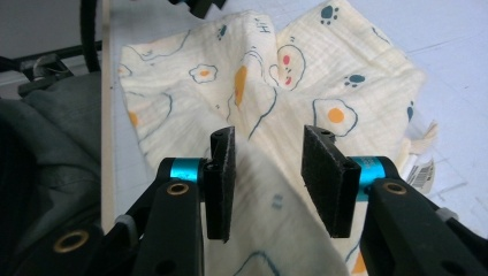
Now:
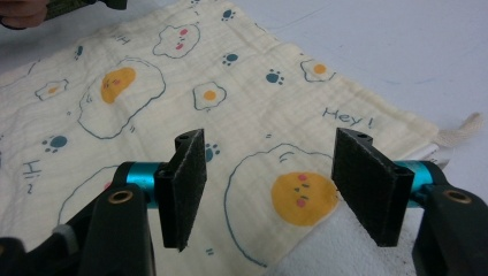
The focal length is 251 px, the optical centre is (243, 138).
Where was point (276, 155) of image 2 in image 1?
hidden
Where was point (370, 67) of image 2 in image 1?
out of view
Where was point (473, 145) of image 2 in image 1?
out of view
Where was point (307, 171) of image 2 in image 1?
hidden
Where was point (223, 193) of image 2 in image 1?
hidden
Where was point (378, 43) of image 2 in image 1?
out of view
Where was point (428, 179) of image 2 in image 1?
on the gripper
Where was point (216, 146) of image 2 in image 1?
hidden
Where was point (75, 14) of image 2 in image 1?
out of view
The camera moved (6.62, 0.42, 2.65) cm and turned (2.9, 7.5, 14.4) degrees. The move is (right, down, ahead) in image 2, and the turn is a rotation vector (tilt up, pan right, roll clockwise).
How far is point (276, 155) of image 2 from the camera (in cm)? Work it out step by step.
In image 1: hidden, so can't triangulate
Depth by eye ≈ 16.1 cm
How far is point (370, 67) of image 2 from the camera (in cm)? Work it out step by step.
In image 1: out of view, so can't triangulate
Depth by eye ≈ 20.0 cm
